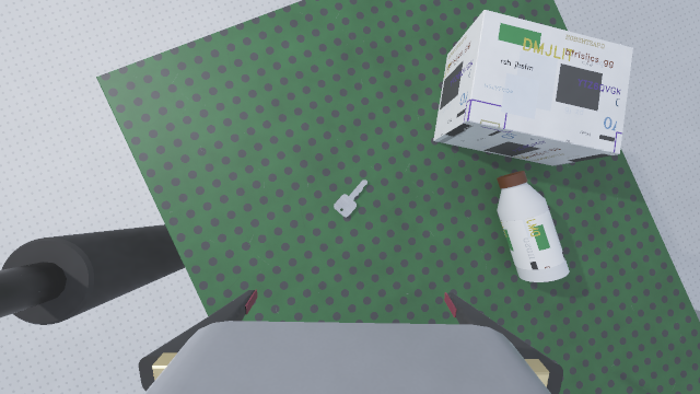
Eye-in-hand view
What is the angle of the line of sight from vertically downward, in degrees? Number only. 6
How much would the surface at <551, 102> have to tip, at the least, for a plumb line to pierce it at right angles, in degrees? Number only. 0
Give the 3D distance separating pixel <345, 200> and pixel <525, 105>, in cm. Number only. 21.3
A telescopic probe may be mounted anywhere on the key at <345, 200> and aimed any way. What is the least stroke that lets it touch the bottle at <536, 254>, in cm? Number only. 15.7
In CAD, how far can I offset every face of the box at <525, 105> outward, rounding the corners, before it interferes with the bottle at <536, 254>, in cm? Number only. 2.2
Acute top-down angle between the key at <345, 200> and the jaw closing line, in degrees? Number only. 50
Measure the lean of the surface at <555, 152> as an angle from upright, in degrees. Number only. 0
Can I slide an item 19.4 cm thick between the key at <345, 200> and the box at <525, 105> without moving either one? no
